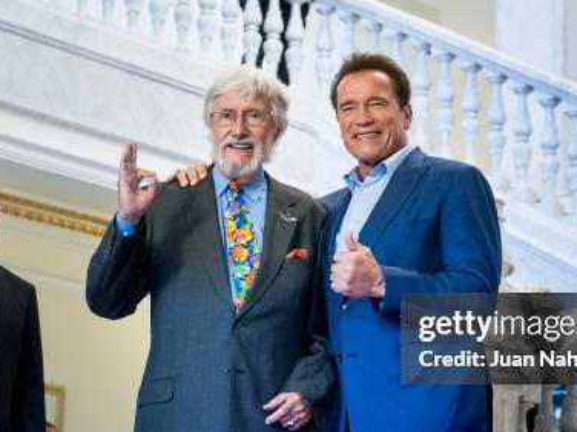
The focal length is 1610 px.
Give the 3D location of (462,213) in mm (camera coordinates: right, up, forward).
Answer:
(336, 4, 3106)

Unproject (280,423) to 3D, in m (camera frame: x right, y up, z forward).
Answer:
(-0.02, -0.39, 3.04)

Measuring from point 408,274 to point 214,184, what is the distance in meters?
0.46

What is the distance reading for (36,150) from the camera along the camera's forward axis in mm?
6357

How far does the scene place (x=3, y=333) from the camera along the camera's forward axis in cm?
425

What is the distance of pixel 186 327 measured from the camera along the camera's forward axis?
3.07 m

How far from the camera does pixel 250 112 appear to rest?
316cm

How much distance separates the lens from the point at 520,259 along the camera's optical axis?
787 cm

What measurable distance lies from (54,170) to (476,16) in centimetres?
881

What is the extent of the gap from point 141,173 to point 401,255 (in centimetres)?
52

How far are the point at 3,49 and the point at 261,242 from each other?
3385 millimetres

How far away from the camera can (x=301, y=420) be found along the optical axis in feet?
9.97

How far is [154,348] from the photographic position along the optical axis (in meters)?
3.11

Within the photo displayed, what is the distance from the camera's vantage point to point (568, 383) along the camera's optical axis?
4.97 metres

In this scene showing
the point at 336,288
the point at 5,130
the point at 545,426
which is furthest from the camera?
the point at 5,130

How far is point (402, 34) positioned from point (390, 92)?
507cm

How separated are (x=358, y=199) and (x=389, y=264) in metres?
0.20

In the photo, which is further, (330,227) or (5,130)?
(5,130)

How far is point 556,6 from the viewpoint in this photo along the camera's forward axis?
398 inches

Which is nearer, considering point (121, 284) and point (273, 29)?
point (121, 284)

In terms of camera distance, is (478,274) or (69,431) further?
(69,431)

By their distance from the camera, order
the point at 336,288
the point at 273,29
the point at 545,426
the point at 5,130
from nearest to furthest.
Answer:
the point at 336,288
the point at 545,426
the point at 5,130
the point at 273,29

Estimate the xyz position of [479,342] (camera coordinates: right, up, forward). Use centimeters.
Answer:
(37, -25, 312)
